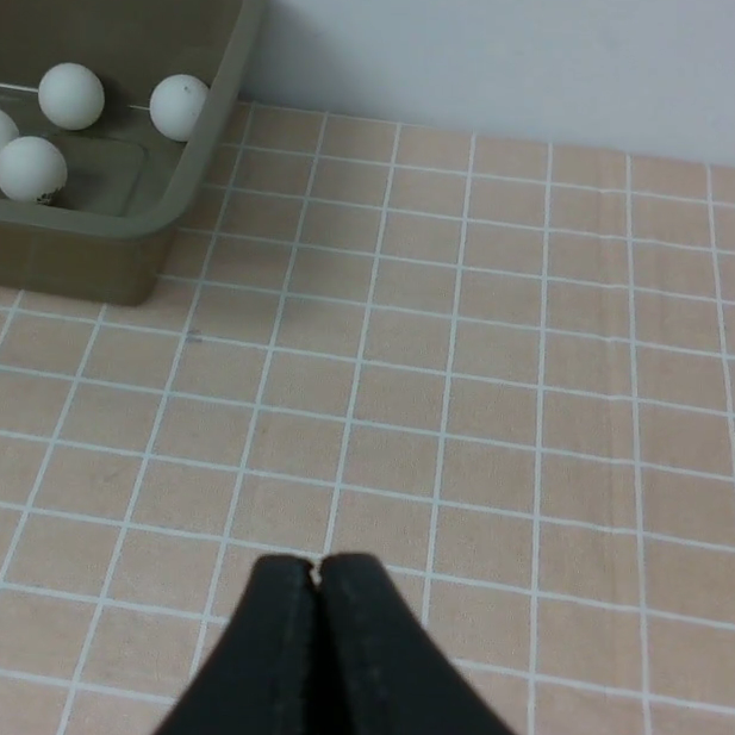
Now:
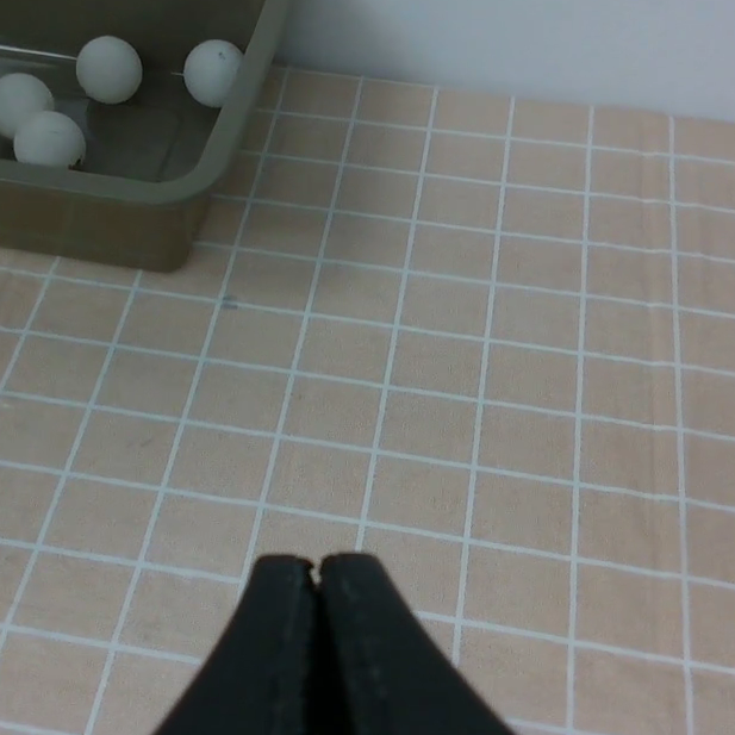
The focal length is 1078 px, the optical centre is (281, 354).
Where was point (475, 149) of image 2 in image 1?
[438, 185]
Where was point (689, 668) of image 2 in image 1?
[648, 702]
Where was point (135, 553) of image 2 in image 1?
[97, 589]
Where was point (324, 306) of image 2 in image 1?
[288, 340]
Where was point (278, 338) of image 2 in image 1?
[242, 372]
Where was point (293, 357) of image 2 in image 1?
[257, 391]
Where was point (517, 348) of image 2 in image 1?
[479, 382]
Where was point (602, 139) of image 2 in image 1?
[561, 176]
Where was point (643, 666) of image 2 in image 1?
[603, 700]
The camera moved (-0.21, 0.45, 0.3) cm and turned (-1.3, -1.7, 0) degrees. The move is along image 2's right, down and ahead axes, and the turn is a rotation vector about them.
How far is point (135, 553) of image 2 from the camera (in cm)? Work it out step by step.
Match in image 1: (97, 589)
Lens distortion: small
Corrected for the turn = (97, 589) rotated by (1.3, 1.7, 0) degrees = (131, 562)
Shift in y = 562 − 553 = 9 px, too small to triangulate
Estimated depth ≈ 48.8 cm
